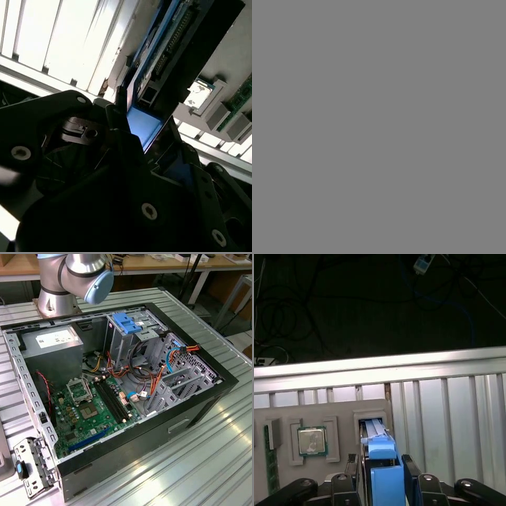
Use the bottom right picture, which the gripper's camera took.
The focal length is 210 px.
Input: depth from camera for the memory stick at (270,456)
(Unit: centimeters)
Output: Somewhere near 24.7 centimeters.
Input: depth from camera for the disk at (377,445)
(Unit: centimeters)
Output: Somewhere near 14.1 centimeters.
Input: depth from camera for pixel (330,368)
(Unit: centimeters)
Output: Somewhere near 28.3 centimeters.
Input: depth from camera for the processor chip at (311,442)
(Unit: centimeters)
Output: Somewhere near 25.9 centimeters.
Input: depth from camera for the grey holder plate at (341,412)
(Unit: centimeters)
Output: Somewhere near 27.5 centimeters.
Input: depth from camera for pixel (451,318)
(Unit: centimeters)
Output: Somewhere near 117.0 centimeters.
